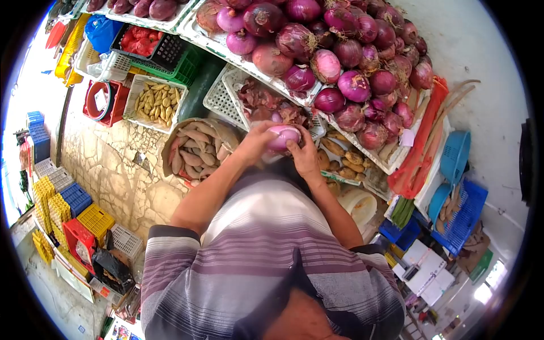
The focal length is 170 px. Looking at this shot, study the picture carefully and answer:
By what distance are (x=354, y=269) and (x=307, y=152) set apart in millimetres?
310

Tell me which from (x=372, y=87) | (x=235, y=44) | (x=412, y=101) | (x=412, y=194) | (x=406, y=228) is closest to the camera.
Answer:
(x=235, y=44)

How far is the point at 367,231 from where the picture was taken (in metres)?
1.790

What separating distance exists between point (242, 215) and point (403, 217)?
66.61 inches

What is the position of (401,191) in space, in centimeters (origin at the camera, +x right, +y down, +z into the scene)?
(64.3, 13.6, 65.1)

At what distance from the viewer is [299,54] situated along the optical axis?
0.410m

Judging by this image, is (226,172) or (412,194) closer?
(226,172)

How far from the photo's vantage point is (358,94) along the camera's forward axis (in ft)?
1.222

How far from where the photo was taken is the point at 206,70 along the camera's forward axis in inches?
37.70

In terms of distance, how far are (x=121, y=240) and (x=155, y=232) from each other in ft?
5.811

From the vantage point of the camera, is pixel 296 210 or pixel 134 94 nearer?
pixel 296 210

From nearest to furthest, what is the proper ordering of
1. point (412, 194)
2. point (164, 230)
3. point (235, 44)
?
point (164, 230)
point (235, 44)
point (412, 194)

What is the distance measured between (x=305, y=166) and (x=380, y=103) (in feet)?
0.982

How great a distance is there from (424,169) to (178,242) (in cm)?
102.9

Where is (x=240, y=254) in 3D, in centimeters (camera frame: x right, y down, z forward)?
(-3.8, 12.2, 21.0)

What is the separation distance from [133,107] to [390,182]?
5.793 ft

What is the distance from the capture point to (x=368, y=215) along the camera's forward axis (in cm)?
136.7

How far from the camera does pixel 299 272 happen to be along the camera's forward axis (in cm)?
18.0

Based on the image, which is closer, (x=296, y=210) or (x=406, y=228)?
(x=296, y=210)

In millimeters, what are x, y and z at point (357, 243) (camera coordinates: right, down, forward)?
(239, 212, 383)

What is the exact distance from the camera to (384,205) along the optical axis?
1696 mm

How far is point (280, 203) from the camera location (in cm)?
32.4

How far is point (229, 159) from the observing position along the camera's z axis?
0.436m
